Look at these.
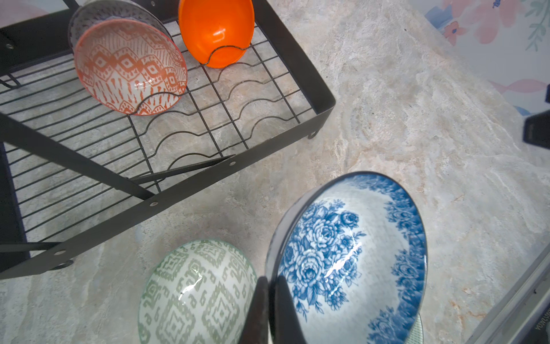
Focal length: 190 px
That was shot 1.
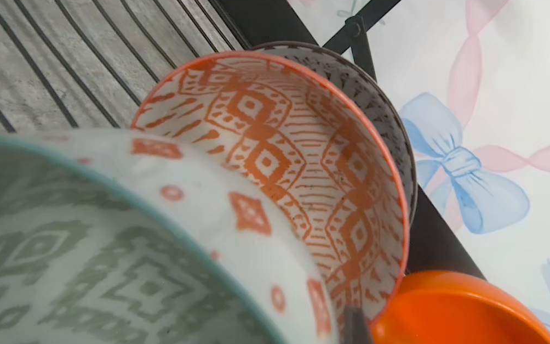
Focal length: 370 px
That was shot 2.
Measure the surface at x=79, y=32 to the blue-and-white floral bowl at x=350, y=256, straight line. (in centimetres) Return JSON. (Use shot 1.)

{"answer_cm": 33.8}

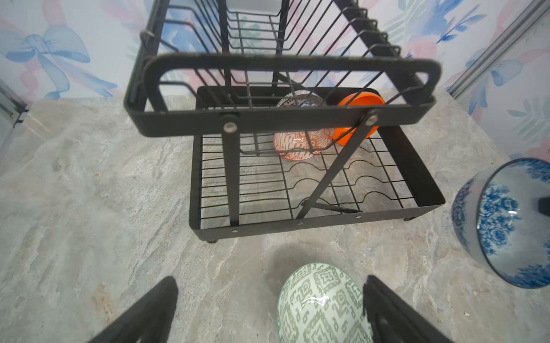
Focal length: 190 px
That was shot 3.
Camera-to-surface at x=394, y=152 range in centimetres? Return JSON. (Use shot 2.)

{"answer_cm": 14.8}

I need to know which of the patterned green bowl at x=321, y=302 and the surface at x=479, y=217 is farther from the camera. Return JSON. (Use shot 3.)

{"answer": "patterned green bowl at x=321, y=302"}

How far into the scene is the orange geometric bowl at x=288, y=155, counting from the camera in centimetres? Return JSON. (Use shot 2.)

{"answer_cm": 18.0}

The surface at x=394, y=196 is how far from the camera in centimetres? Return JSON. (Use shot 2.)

{"answer_cm": 13.7}

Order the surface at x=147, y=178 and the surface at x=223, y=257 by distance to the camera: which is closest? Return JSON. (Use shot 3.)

{"answer": "surface at x=223, y=257"}

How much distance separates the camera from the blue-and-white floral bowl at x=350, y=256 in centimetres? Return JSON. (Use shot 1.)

{"answer_cm": 14.7}

